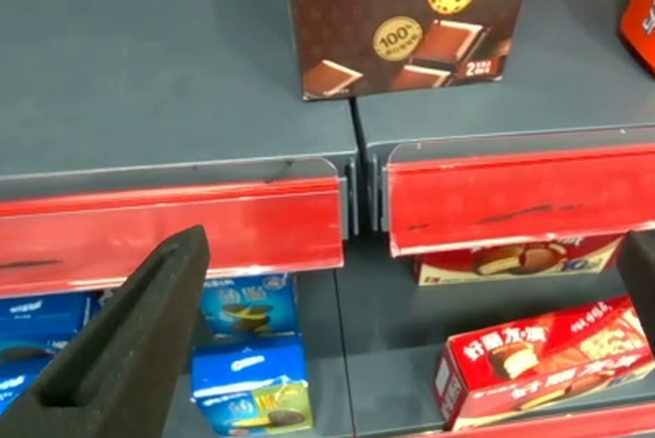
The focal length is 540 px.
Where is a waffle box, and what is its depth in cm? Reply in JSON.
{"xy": [529, 363], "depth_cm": 45.7}
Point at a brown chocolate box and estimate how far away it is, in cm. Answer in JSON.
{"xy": [402, 27], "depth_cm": 20.1}
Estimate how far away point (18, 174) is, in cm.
19.6
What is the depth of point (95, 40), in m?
0.24
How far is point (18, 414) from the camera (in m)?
0.07
